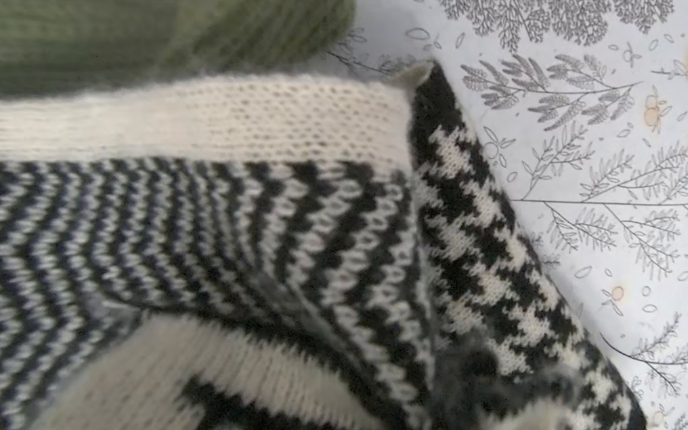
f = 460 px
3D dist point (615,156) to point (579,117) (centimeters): 3.3
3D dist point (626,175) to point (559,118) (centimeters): 5.7
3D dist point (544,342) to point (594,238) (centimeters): 8.7
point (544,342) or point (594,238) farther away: point (594,238)
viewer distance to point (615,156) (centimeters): 23.0
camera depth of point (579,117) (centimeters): 22.2
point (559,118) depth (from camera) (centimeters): 22.0
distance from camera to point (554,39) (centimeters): 21.2
